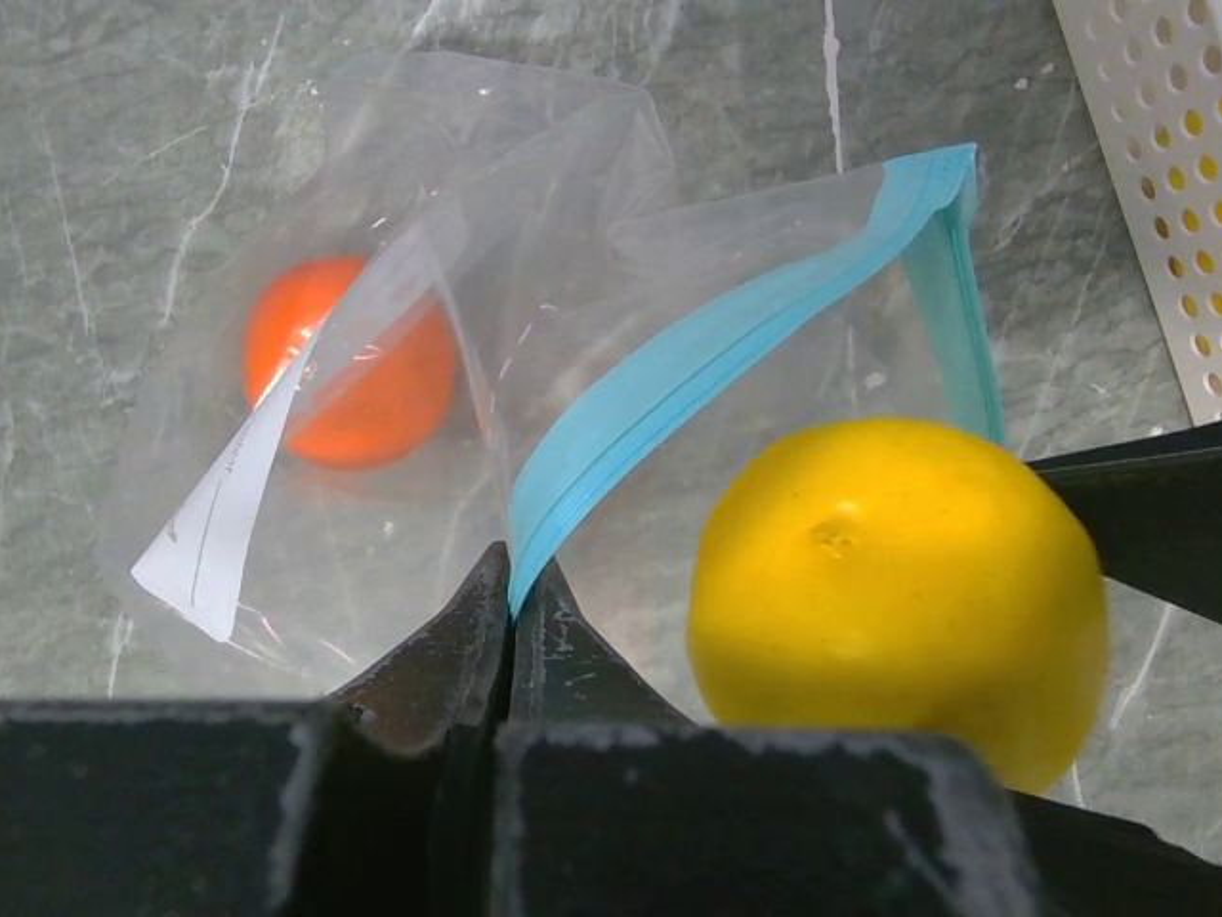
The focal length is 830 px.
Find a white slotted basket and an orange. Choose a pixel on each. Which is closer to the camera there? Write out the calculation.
White slotted basket: at (1159, 52), depth ≈ 25.7 cm
Orange: at (902, 600), depth ≈ 12.9 cm
Depths: 12.9 < 25.7
Closer: orange
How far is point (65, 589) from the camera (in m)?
0.360
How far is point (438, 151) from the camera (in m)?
0.326
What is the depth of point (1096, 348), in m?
0.318
